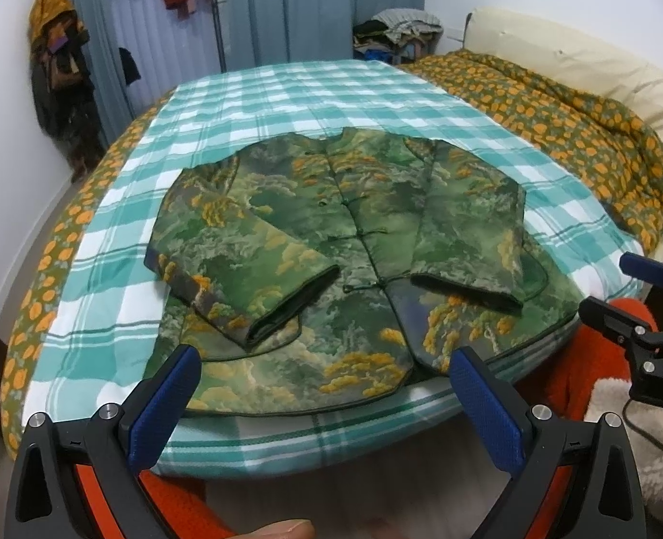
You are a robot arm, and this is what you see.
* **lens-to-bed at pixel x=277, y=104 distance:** 0.87m
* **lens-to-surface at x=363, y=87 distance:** 0.99m
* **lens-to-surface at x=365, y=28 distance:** 1.62m
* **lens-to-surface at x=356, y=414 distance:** 0.24m
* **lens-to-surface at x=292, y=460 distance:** 0.22m
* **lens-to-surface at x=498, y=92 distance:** 0.81m
